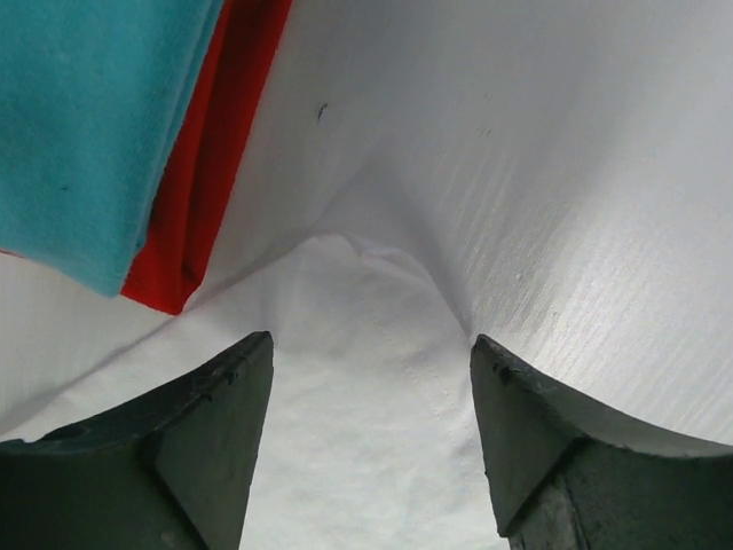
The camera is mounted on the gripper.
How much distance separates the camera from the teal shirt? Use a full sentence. The range from the camera to the teal shirt is 3.4 inches.
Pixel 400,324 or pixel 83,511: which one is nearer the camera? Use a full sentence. Comparing pixel 400,324 and pixel 83,511, the smaller distance from the camera belongs to pixel 83,511.
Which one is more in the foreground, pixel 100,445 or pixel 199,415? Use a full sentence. Out of pixel 100,445 and pixel 199,415, closest to the camera is pixel 100,445.
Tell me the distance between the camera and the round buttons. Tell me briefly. The camera can't see the round buttons from here.
